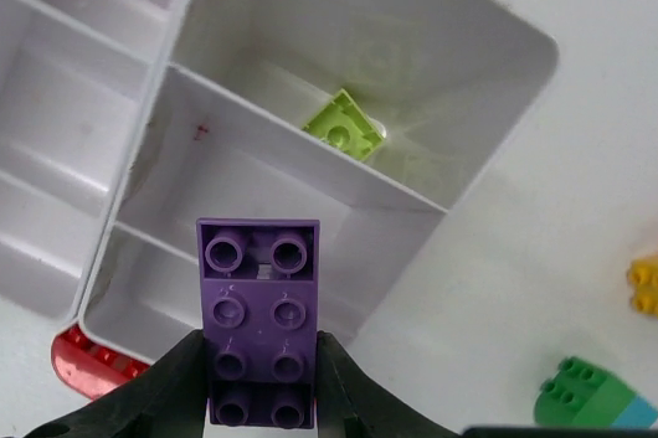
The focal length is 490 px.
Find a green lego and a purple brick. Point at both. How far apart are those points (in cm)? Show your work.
Green lego: at (342, 125), depth ≈ 23.3 cm
Purple brick: at (260, 264), depth ≈ 12.8 cm
Difference in the image plane ≈ 7.8 cm
Depth difference = 23.3 - 12.8 = 10.5 cm
Distance = √(difference in the image plane² + depth difference²) = √(7.8² + 10.5²) = 13.1 cm
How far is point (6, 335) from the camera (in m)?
0.254
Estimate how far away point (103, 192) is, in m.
0.244
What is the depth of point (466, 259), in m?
0.268
